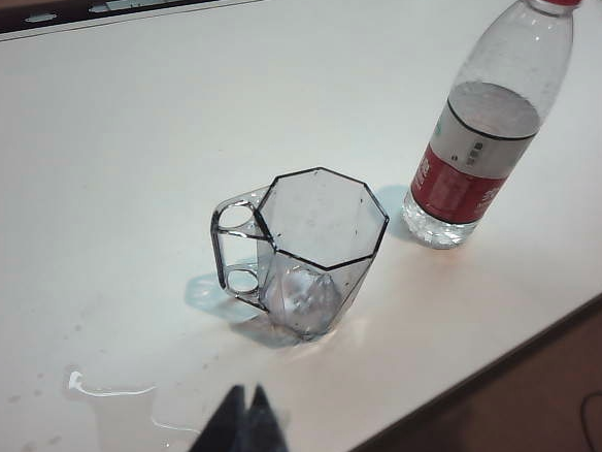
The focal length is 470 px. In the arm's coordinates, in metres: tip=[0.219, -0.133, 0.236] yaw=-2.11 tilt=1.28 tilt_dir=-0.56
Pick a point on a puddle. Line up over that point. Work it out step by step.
Puddle: at (110, 391)
Where the gripper would land: below the image
Error right in the image ≈ -0.094 m
Error up in the image ≈ 0.092 m
Image right, in the arm's axes = (cos(yaw), sin(yaw)) = (cos(-2.11), sin(-2.11)) = (-0.513, -0.858)
Image up, in the arm's axes = (-sin(yaw), cos(yaw)) = (0.858, -0.513)
Move = error right · image right + error up · image up = -0.094 · (-0.513, -0.858) + 0.092 · (0.858, -0.513) = (0.127, 0.033) m
Goal = tip + move = (0.219, -0.133) + (0.127, 0.033) = (0.346, -0.100) m
Distance to move = √(0.127² + 0.033²) = 0.131 m
Lined up already (within 0.02 m)? 0.131 ≥ 0.02, so no
